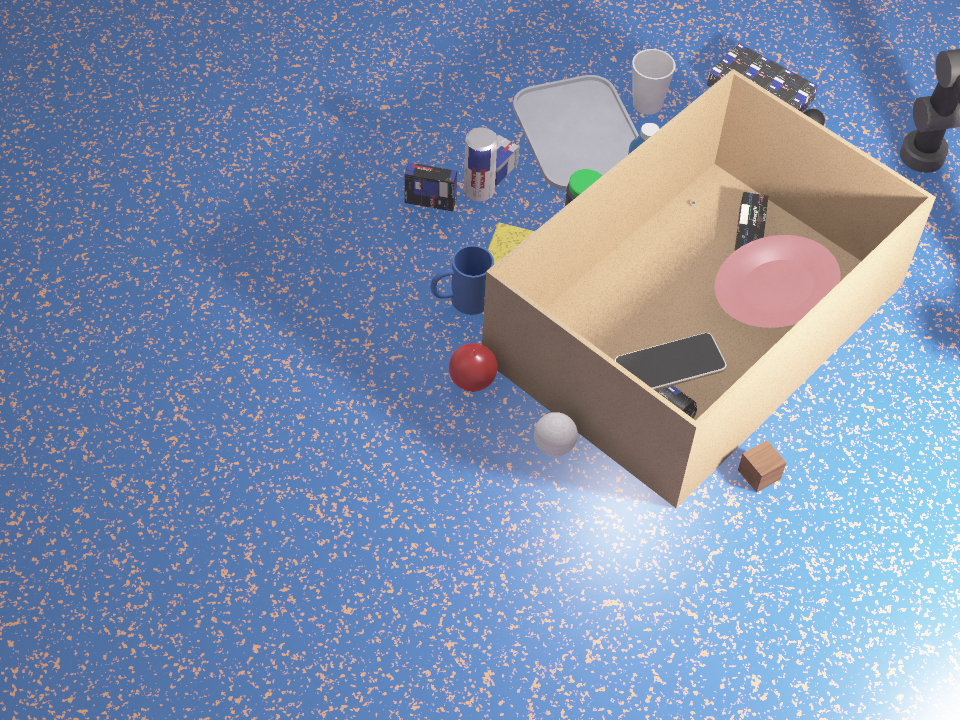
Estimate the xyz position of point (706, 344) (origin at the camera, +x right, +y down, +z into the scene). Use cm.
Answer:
(35.1, -2.4, 257.6)

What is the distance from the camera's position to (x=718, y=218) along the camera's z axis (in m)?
2.834

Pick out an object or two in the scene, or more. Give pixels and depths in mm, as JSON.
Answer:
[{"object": "ball", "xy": [555, 434], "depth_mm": 2494}, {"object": "block", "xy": [762, 466], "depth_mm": 2490}]

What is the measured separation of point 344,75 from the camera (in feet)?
9.871

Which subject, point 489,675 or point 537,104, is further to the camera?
point 537,104

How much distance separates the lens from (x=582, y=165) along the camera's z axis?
289.5cm

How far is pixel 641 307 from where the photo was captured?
2715mm

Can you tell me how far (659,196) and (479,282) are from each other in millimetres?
379

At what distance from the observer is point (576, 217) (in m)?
2.586

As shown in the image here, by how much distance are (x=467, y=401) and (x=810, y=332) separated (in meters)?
0.537

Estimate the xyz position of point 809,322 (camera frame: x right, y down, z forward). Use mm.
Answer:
(486, -55, 2450)

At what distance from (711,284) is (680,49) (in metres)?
0.558

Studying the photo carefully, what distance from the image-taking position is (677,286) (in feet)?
9.001

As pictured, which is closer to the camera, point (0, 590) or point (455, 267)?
point (0, 590)

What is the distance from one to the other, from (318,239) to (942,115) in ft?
3.530

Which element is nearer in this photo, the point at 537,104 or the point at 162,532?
the point at 162,532

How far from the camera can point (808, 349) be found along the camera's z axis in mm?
2541

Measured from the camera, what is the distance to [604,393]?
2.441 metres
